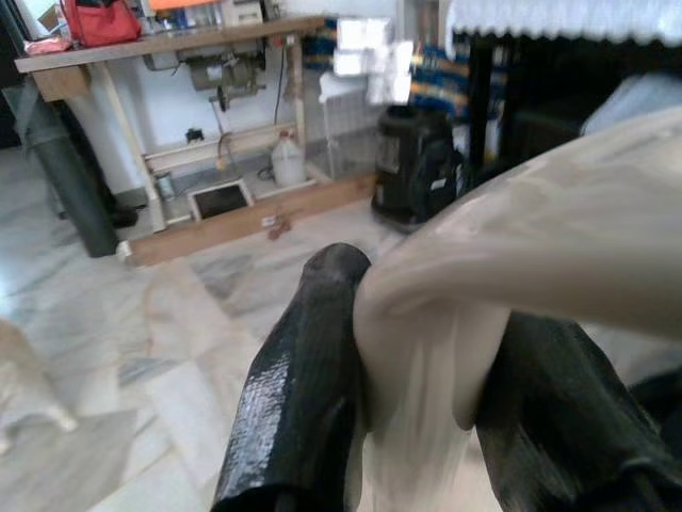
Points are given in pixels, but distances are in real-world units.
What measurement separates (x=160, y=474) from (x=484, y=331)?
104.7cm

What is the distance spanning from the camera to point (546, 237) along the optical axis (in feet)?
0.229

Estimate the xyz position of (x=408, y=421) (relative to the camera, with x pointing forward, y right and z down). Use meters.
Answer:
(0.071, 0.011, 0.029)

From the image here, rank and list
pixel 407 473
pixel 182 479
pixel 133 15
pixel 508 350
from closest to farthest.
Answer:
1. pixel 508 350
2. pixel 407 473
3. pixel 182 479
4. pixel 133 15

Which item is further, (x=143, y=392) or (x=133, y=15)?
(x=133, y=15)

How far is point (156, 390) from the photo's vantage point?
108.1 centimetres

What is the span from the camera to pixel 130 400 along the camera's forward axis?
106.1 centimetres

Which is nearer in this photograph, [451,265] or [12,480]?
[451,265]

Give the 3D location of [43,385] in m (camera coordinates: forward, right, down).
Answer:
(0.943, -0.660, 0.309)

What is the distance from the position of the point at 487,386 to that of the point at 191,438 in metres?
1.050

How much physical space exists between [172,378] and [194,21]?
4.162 ft

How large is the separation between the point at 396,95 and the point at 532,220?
1.524 m

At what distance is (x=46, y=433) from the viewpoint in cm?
100.7

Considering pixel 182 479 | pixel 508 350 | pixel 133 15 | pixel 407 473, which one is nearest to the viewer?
pixel 508 350

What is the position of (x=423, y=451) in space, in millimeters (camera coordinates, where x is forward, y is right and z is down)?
(79, 15, 38)

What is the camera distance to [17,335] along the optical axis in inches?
38.80

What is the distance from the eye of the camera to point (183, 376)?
1110 millimetres

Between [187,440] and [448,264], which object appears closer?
[448,264]

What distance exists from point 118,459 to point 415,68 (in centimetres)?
142.2

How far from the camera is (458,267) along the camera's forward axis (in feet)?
0.242

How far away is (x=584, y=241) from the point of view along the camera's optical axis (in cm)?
6.6

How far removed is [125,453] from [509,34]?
4.974 ft

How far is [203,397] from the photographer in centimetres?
104.9
